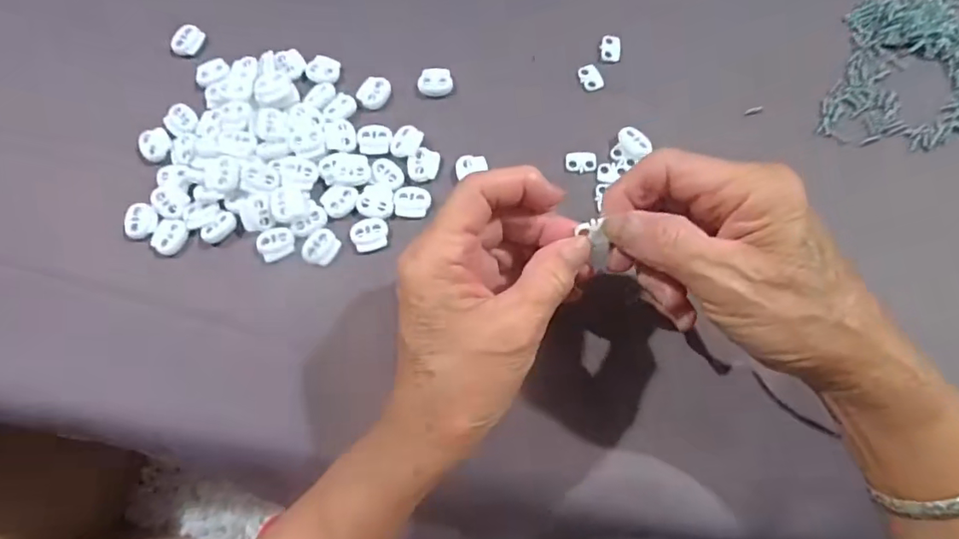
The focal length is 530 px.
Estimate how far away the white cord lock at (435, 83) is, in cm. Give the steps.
Opposite edges: (416, 84), (454, 84)
Physical span ≈ 2.4 cm
Apparent span = 454 − 416 = 38 px
Depth = focal length × physical span / apparent span = 530 × 2.4 / 38 = 33.5 cm
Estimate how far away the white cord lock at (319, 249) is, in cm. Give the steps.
Opposite edges: (332, 231), (308, 263)
Physical span ≈ 2.4 cm
Apparent span = √((332 − 308)² + (263 − 231)²) = 40 px
Depth = focal length × physical span / apparent span = 530 × 2.4 / 40 = 31.8 cm
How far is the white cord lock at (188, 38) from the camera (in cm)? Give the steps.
Opposite edges: (170, 40), (205, 40)
Physical span ≈ 2.4 cm
Apparent span = 205 − 170 = 35 px
Depth = focal length × physical span / apparent span = 530 × 2.4 / 35 = 36.3 cm
